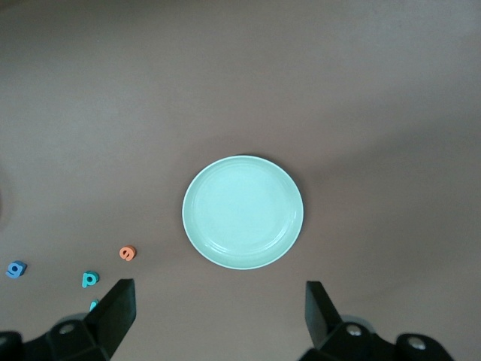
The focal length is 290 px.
Operator: What is the separation between the fingertips and the round pale mint-green plate @ (x=243, y=211), in centimetres? Digits only.
Robot: 33.4
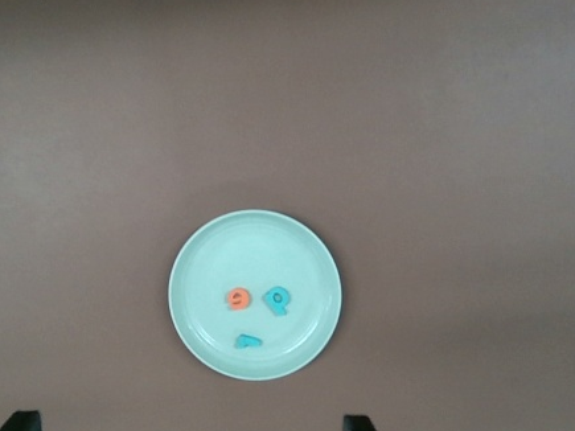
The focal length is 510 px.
Operator: What is the separation between the fingertips and the green plate @ (x=201, y=276), in centimetres? Digits only.
Robot: 44.9
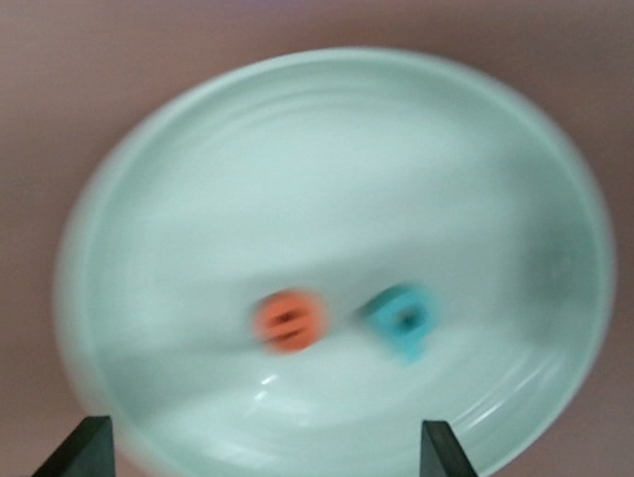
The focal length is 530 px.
Operator: What is the separation between the fingertips and the green plate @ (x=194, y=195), in centimetres? Digits only.
Robot: 8.7
